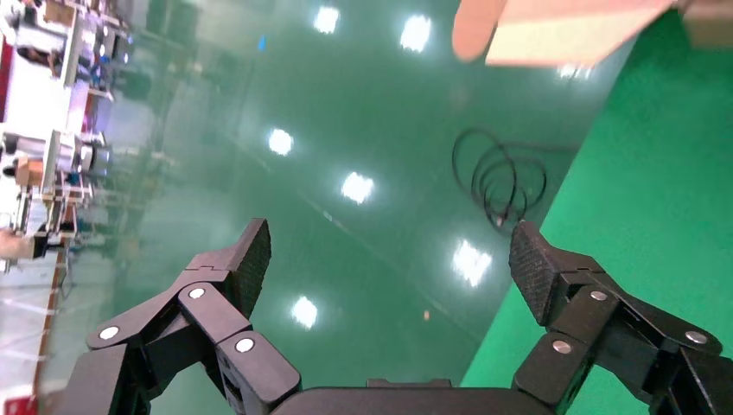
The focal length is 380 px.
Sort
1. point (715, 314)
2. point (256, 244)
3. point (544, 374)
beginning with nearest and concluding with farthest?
point (544, 374), point (256, 244), point (715, 314)

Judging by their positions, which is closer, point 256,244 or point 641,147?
point 256,244

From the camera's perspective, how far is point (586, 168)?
303mm

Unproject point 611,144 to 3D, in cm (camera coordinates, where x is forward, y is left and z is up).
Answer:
(29.2, -19.1, 5.3)

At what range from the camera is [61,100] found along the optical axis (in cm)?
315.9

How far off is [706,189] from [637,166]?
0.043 meters

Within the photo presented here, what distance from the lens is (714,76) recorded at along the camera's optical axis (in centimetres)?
25.4

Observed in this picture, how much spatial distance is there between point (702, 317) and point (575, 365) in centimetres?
24.6

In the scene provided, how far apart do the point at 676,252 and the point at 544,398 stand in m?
0.260

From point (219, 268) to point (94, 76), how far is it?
13.112 ft

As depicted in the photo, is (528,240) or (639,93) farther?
(639,93)

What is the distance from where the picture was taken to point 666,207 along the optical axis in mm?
265

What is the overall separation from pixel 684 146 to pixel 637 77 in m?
0.063

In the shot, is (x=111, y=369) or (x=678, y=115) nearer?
(x=111, y=369)

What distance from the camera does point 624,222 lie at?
0.281m

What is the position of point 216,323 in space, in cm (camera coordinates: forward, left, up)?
(9.4, 3.8, -2.8)

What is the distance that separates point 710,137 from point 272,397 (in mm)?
321

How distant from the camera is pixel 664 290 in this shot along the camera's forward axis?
26.1 centimetres

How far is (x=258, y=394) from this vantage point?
7.4 cm

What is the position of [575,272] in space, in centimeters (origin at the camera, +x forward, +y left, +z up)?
(11.9, -6.6, -1.9)

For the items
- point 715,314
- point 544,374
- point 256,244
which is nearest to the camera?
point 544,374

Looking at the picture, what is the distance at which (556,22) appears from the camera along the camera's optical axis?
0.283 m

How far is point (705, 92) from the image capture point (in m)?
0.257
